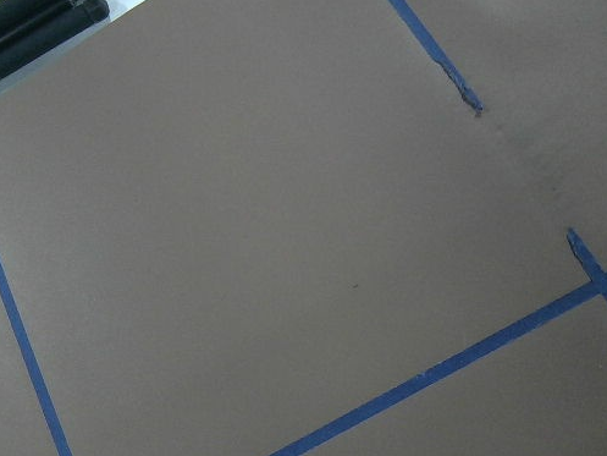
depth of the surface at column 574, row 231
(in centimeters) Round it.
The surface at column 574, row 231 sits about 40 centimeters away.

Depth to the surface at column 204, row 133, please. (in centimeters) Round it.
Its depth is about 47 centimeters.

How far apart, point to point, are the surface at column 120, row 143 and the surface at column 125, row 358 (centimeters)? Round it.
18 centimeters

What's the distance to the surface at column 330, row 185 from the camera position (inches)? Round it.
Looks like 17 inches.

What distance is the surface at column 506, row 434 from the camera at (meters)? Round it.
Estimated at 0.38 meters.

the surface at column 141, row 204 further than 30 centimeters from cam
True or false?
True.

